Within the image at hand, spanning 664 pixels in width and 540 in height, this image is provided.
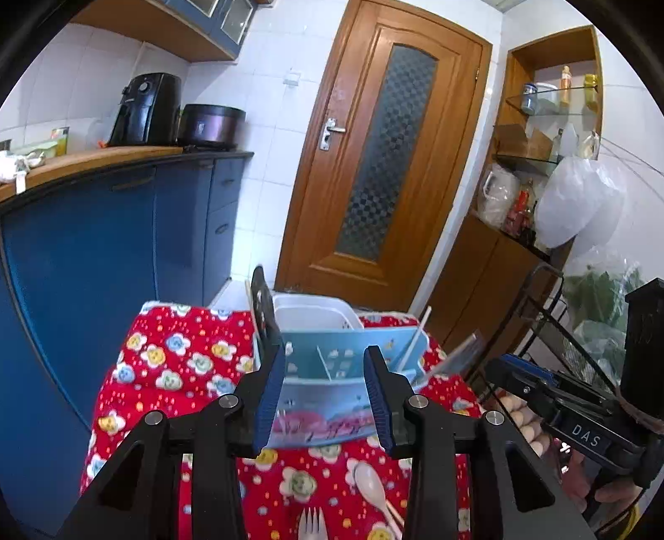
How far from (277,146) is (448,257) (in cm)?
109.8

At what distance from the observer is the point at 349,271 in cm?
153.7

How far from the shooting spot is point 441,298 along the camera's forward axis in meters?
1.31

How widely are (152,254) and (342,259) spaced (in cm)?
105.6

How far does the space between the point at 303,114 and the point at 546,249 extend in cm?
126.3

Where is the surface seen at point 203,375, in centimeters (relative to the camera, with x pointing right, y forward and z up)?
(-17.6, 30.3, -14.3)

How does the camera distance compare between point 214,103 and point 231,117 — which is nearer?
point 231,117

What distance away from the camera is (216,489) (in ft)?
0.13

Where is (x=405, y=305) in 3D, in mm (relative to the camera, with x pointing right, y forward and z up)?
(475, 1618, -224)

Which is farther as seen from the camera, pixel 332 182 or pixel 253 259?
pixel 253 259

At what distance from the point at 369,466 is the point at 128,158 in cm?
69.2

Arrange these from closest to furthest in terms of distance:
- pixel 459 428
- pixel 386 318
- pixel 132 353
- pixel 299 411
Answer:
pixel 459 428, pixel 299 411, pixel 132 353, pixel 386 318

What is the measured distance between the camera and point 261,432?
6.6 cm

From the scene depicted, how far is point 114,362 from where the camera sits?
1.557ft

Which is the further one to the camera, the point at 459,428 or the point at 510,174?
the point at 510,174

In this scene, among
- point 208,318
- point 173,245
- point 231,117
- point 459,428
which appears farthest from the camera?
point 231,117

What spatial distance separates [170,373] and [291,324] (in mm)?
201

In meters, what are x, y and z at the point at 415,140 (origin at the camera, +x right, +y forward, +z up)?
(0.450, 1.219, 0.697)

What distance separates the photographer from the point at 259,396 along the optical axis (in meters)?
0.08

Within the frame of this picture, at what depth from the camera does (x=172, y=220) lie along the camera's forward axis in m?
0.71

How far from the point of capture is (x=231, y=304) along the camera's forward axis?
135.0 cm

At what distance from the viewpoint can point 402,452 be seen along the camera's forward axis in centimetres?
5.9

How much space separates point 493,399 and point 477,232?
0.89 metres
